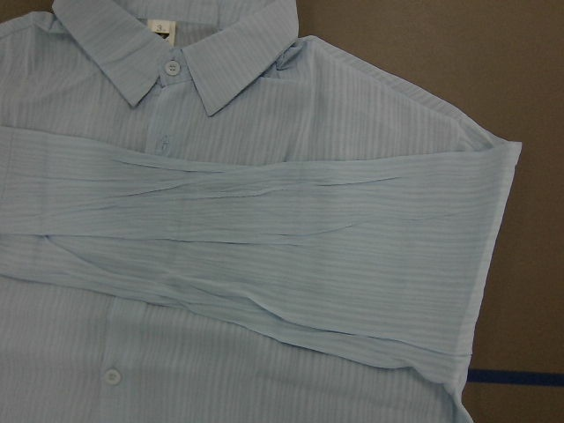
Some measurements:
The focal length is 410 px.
Query: How far from the surface at (132, 177) is the surface at (267, 381)?
Result: About 19.5 cm
Query: How far does the camera sit from the surface at (226, 196)?
Result: About 33.2 cm
Query: What distance separates the surface at (267, 381) from the camera?
Result: About 31.2 cm
Query: What is the distance between the camera and the surface at (100, 307)?
Result: About 32.2 cm
Query: Depth of the surface at (228, 79) from the viewer?
Result: About 34.5 cm
Query: Work out how far the surface at (162, 21) is from the camera's viewpoint.
Result: About 35.4 cm
